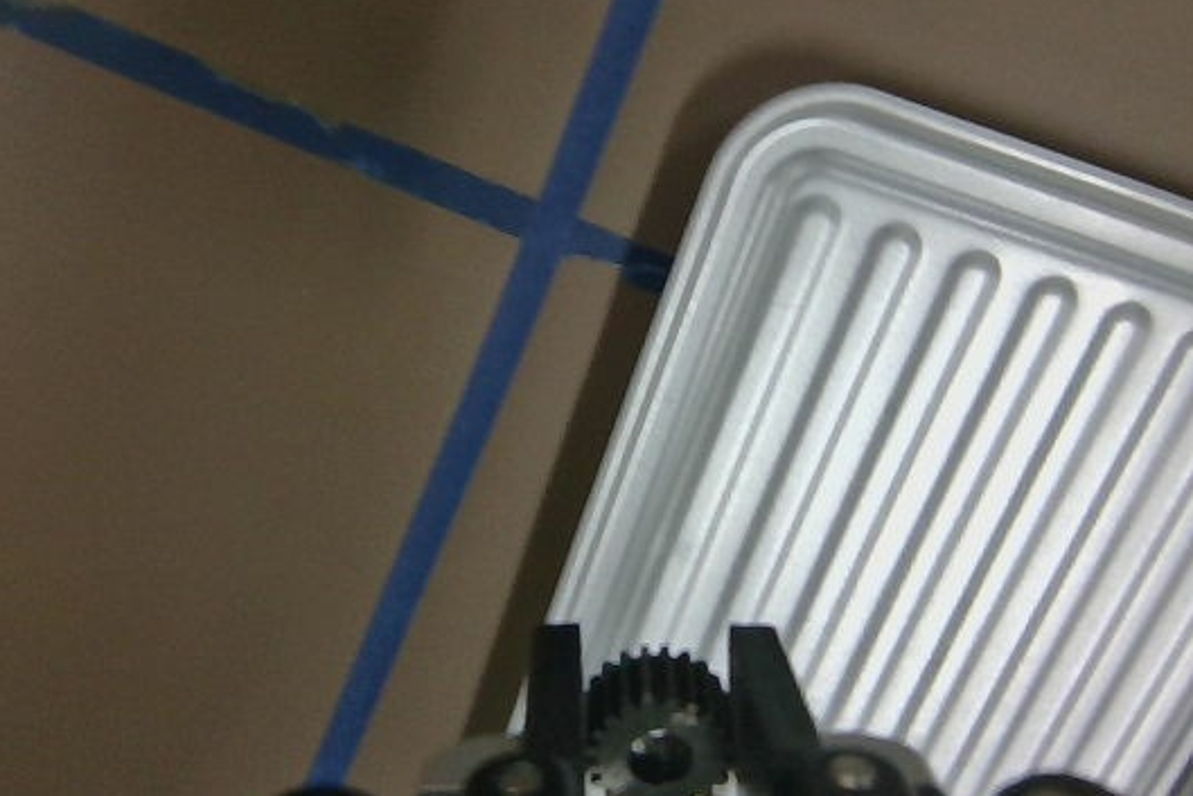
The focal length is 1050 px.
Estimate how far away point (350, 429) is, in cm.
25.7
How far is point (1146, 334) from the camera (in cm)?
25.1
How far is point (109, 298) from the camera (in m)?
0.246
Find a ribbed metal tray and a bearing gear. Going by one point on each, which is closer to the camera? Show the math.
Ribbed metal tray: at (957, 427), depth ~ 25.8 cm
Bearing gear: at (655, 706), depth ~ 13.7 cm
Depths: 13.7 < 25.8
Closer to the camera: bearing gear
